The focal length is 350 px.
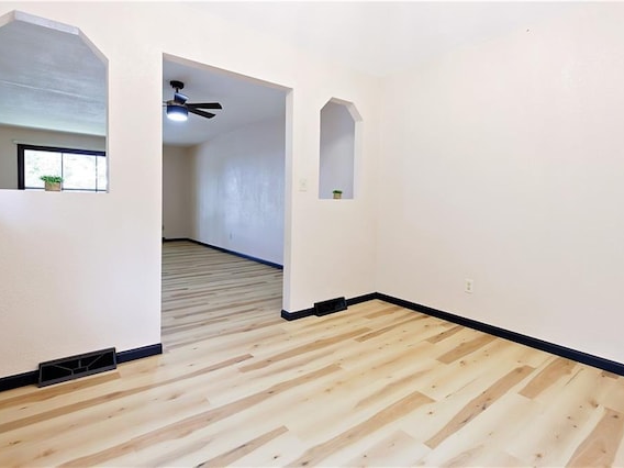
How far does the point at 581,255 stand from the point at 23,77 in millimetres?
5405

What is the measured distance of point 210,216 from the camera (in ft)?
25.3

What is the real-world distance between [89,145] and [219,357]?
6.92 meters

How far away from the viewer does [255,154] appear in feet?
19.7

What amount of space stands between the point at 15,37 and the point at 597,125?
435 cm

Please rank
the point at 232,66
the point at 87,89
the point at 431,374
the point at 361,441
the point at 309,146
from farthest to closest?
the point at 87,89
the point at 309,146
the point at 232,66
the point at 431,374
the point at 361,441

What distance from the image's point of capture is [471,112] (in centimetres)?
292

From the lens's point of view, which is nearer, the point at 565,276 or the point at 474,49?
the point at 565,276

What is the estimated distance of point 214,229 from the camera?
7517 millimetres

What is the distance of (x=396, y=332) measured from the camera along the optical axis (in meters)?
2.83

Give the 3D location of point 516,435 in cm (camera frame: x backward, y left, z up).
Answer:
(-161, -93, -91)

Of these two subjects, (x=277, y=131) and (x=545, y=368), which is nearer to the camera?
(x=545, y=368)

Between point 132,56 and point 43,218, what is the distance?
1.10 m

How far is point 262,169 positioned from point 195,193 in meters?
3.28

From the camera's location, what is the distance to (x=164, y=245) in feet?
25.9

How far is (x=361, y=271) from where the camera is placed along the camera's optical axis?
3647mm

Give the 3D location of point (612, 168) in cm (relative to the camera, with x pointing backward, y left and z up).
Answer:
(-224, -187, 41)

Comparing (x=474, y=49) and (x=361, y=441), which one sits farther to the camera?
(x=474, y=49)

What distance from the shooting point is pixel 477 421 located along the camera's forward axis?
170 cm

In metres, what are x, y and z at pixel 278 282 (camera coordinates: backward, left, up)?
(-4.48, 0.44, -0.64)

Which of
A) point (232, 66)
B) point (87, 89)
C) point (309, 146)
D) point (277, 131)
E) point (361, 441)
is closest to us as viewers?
point (361, 441)

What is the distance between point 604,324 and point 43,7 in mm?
3806

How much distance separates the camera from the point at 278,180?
5.49 metres
